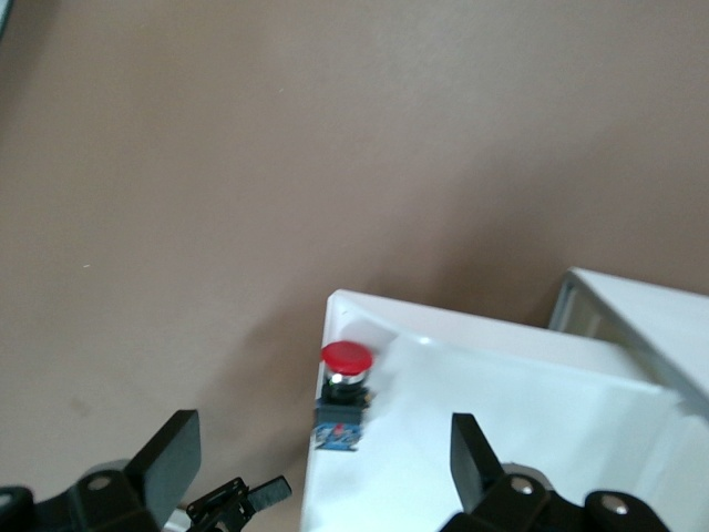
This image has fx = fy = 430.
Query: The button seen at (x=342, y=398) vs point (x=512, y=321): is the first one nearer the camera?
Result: yes
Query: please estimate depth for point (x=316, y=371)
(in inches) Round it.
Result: roughly 20 inches
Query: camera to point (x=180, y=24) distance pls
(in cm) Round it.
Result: roughly 42 centimeters
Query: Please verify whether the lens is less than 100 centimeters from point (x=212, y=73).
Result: yes
